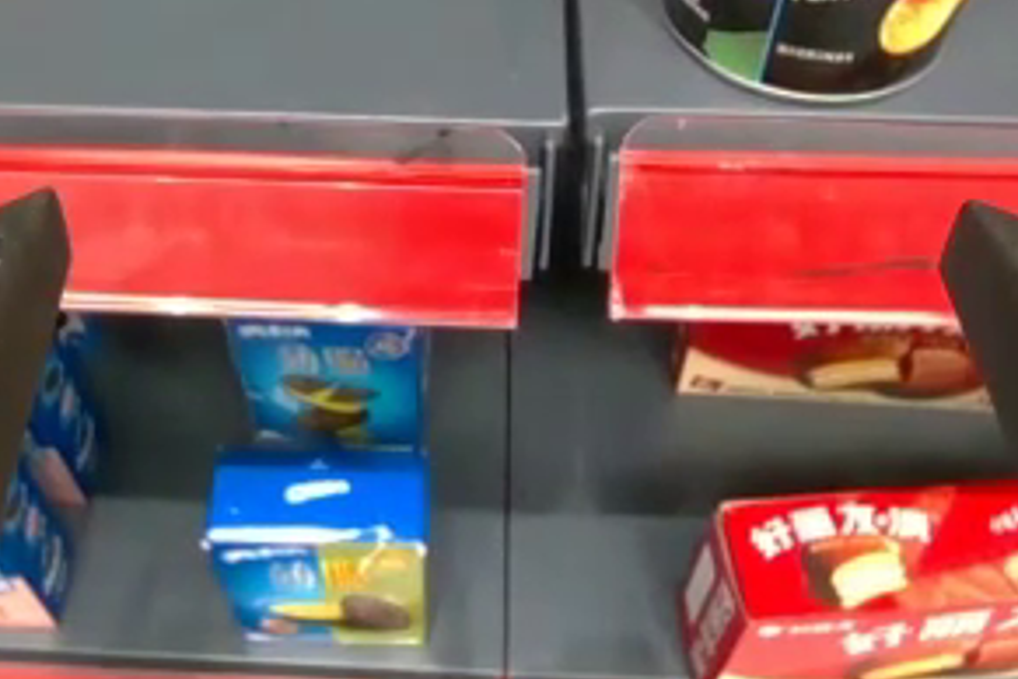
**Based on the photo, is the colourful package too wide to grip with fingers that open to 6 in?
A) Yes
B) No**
B) No

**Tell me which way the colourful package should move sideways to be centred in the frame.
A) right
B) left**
A) right

